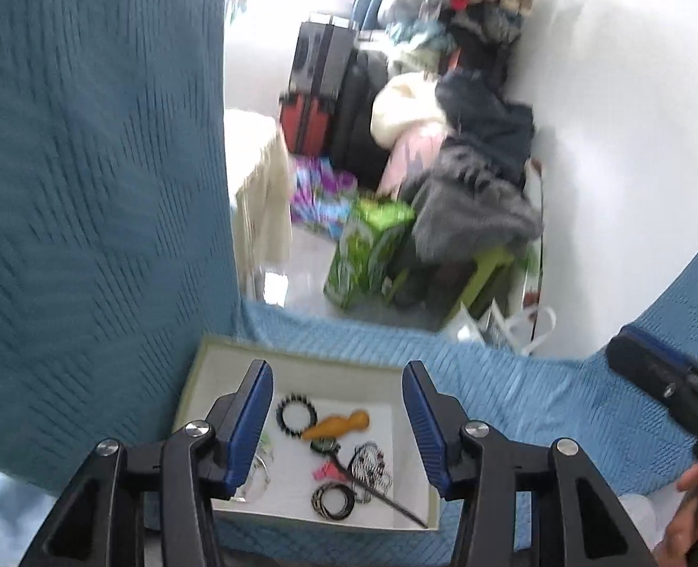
Of the surface at <241, 66> and the surface at <518, 463>, the camera is closer to the surface at <518, 463>.
The estimated depth of the surface at <113, 461> from the camera is five centimetres.
The distance of the surface at <154, 175> from the surface at <440, 171> is about seventy-eight centimetres.
The picture puts the surface at <475, 345> at a depth of fifty-two centimetres.
